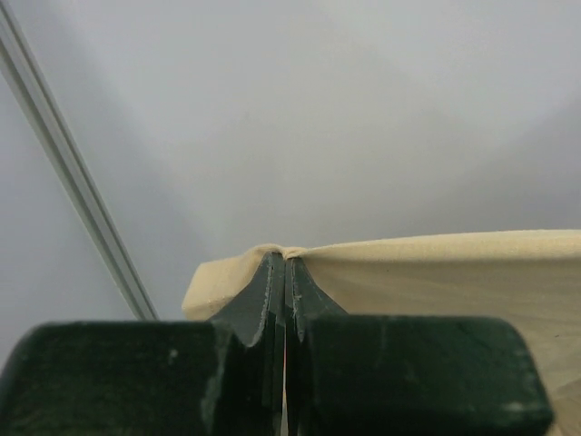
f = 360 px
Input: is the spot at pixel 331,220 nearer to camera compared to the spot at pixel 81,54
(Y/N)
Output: N
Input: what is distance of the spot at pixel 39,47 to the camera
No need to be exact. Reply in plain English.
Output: I'd estimate 0.45 meters.
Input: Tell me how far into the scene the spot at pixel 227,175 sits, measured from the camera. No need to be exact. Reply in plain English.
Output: That's 0.55 meters.
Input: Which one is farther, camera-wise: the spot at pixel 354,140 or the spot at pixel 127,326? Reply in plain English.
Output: the spot at pixel 354,140
